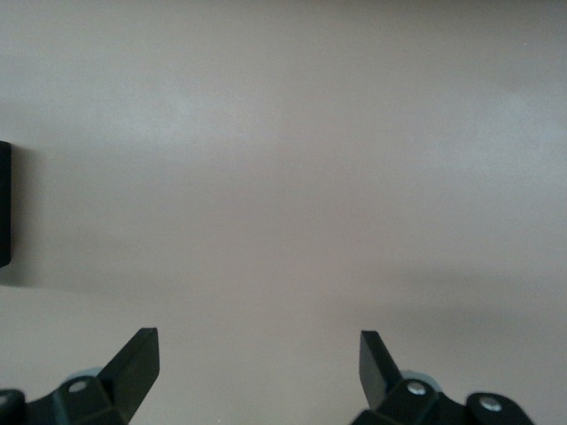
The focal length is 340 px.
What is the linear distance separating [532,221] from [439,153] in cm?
19.0

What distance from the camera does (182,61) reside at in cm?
56.7

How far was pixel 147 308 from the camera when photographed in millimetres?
618

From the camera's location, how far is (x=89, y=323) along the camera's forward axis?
0.629 meters

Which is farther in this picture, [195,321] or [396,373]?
[195,321]

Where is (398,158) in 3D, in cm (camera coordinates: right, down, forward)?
(18.4, -9.0, 56.0)

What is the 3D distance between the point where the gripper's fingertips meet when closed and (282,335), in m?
0.468

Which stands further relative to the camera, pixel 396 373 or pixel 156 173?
pixel 156 173

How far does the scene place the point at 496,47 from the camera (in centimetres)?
53.2

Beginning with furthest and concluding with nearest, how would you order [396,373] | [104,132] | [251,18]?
[104,132], [251,18], [396,373]

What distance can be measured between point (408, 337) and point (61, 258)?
636 millimetres

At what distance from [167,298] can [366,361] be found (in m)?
0.541

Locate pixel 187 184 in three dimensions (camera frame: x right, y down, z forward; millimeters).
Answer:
(-169, -50, 589)

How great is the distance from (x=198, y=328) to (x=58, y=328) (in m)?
0.270

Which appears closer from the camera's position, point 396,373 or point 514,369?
point 396,373

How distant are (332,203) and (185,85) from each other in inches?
12.41

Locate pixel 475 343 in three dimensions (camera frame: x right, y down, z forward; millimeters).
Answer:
(325, 223, 582)

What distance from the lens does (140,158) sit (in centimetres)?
59.0

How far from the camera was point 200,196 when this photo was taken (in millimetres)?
589

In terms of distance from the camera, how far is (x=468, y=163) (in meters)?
0.553

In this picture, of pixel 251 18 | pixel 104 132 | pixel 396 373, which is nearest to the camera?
pixel 396 373

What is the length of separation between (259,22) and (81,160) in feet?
1.263

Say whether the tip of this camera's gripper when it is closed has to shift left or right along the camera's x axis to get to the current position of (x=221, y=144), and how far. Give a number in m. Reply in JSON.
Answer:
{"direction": "left", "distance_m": 0.097}

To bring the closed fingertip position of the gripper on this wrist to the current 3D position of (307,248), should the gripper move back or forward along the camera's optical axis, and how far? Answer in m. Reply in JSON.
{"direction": "forward", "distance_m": 0.422}

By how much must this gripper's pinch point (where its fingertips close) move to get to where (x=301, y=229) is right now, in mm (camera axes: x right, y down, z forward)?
(38, -33, 419)

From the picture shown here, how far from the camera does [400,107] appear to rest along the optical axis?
55.1 cm

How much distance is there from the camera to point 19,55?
1.921ft
